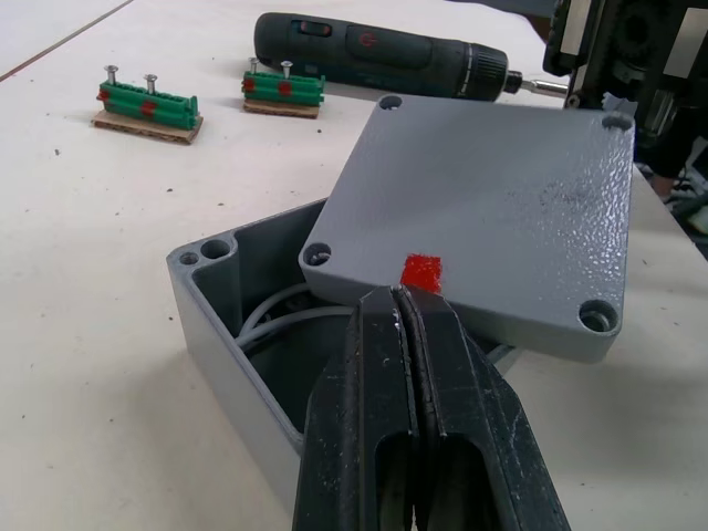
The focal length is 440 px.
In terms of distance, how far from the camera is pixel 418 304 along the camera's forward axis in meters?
0.090

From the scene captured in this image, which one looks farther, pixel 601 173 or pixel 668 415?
pixel 668 415

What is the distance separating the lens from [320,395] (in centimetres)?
6.6

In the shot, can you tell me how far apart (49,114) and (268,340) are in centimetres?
18.1

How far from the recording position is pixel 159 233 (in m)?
0.169

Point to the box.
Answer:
(227,310)

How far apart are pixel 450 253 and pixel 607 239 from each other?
3.7cm

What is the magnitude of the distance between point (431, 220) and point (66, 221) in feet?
0.460

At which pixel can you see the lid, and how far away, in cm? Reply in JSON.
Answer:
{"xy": [487, 211], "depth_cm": 11.1}

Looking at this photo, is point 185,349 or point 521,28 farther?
point 521,28

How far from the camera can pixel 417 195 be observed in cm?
11.8

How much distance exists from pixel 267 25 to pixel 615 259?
9.91 inches

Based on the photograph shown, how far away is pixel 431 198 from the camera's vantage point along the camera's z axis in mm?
116

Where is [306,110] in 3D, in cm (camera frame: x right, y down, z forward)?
(-2.8, -8.8, 25.3)

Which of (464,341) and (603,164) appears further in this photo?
(603,164)

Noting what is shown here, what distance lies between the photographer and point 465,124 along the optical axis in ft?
0.432

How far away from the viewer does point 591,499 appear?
0.122 m

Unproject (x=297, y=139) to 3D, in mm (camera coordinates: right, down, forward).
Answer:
(-31, -66, 235)

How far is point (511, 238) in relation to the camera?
105mm
